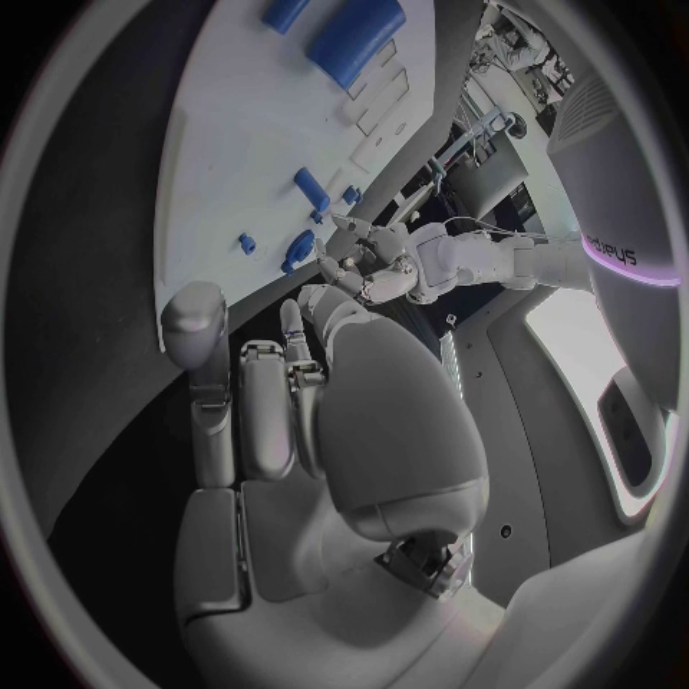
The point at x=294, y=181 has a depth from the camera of 6.2 inches.
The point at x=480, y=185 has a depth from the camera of 39.8 inches.
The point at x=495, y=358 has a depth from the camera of 66.0 inches.
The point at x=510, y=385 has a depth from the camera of 52.4 inches.
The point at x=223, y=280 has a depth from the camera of 8.1 inches.
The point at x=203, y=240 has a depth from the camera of 4.6 inches.
